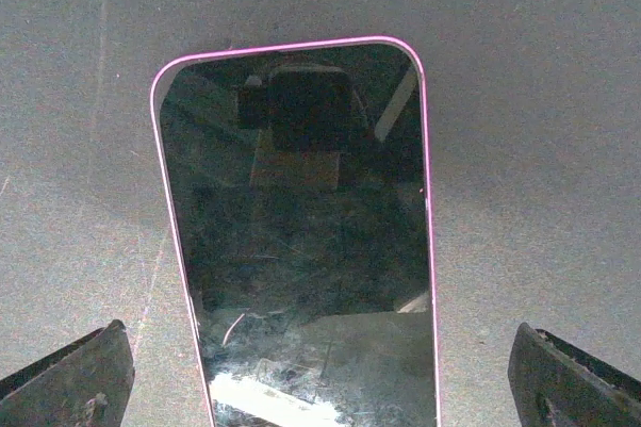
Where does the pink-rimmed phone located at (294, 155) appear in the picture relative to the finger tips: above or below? Above
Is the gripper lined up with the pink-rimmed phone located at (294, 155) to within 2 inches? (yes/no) Yes
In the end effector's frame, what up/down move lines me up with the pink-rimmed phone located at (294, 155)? 1.3 inches up
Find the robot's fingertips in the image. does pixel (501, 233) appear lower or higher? Higher
